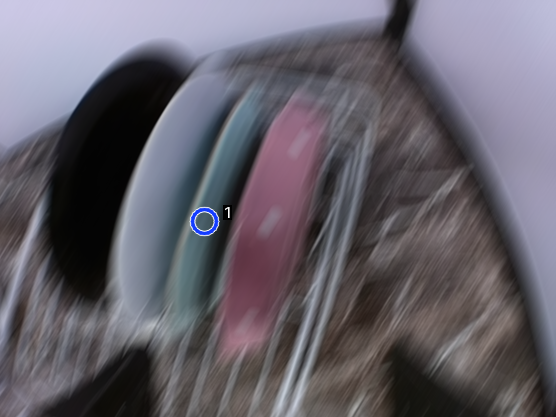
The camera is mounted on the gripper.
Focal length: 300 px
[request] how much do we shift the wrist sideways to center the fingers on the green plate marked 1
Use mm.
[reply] From here, 33 millimeters to the left.
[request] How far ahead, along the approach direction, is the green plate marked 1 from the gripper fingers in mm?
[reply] Roughly 65 millimeters.
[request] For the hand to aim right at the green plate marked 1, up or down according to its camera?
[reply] The gripper should go up.
